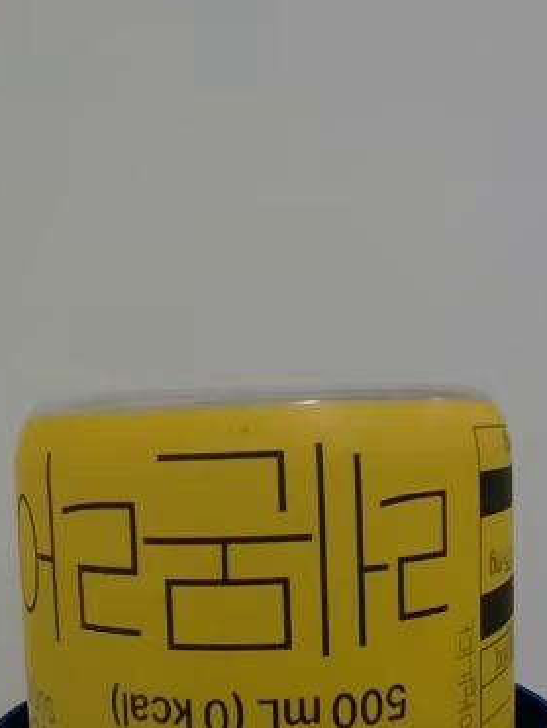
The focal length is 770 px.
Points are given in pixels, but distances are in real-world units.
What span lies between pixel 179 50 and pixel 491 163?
0.455ft

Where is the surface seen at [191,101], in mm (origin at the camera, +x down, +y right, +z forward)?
(-97, -31, 297)

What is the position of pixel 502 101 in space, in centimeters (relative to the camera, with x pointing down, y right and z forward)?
(-11.5, 10.1, 34.8)

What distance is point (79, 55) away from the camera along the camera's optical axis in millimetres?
289

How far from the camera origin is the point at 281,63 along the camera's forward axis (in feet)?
1.03

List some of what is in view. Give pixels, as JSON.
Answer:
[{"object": "bottle", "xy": [265, 687]}]

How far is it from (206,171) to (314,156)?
0.146ft

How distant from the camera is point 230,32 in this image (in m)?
0.31

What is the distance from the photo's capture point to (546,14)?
0.36 metres

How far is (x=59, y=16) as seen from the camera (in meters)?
0.29

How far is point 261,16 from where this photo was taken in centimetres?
31.6

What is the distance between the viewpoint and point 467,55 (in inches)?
13.60

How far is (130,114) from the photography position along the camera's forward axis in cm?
29.0
